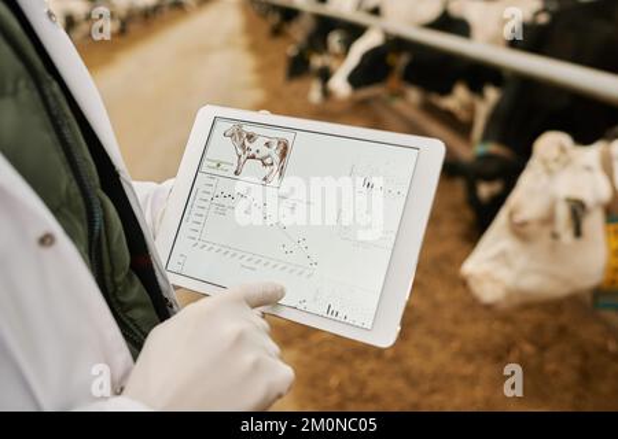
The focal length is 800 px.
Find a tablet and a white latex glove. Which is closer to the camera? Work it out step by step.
Tablet: pixel (302, 216), depth ~ 77.8 cm
White latex glove: pixel (213, 356), depth ~ 63.4 cm
Depths: 63.4 < 77.8
Closer to the camera: white latex glove
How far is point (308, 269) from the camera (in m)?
0.75
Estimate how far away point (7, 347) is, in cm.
56.6
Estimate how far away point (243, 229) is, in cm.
78.2
